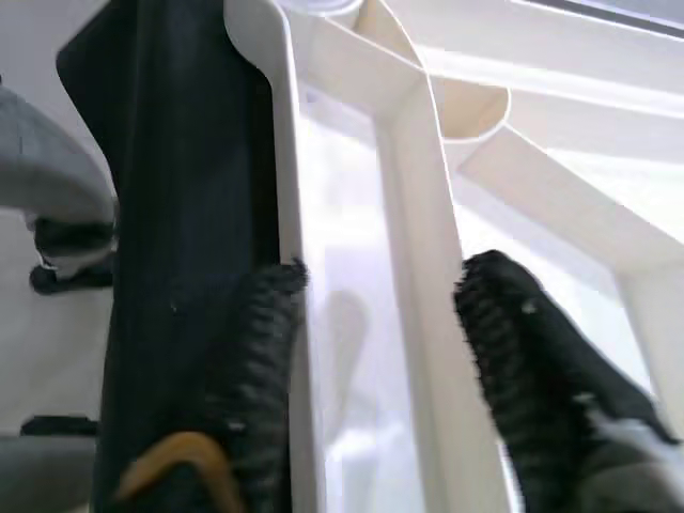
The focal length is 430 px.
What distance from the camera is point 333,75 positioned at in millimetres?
173

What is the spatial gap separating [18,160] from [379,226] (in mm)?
306

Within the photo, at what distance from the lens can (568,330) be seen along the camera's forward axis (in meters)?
0.069

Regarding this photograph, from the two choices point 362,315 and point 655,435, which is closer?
point 655,435

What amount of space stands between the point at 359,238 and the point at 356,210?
1.2cm

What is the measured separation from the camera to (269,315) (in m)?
0.079

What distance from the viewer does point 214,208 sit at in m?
0.141

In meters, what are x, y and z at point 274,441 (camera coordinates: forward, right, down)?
(0.066, -0.010, 0.029)

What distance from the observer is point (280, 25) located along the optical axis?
14.3 centimetres

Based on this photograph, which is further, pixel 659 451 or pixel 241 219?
pixel 241 219

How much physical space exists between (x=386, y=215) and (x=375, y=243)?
0.045 feet

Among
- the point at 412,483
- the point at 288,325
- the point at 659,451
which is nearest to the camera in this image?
the point at 659,451

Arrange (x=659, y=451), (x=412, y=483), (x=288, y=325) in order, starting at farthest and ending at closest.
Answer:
(x=412, y=483)
(x=288, y=325)
(x=659, y=451)

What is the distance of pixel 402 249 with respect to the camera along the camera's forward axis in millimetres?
166

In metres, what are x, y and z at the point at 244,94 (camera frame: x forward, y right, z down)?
(0.159, -0.036, -0.058)

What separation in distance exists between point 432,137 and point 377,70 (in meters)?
0.035

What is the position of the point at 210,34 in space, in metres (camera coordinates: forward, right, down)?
(0.167, -0.051, -0.084)

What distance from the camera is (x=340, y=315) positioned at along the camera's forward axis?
148 mm

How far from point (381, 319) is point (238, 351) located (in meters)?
0.088

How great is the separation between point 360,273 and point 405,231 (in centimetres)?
2.8

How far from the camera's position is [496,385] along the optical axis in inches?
2.99

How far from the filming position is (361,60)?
0.545ft
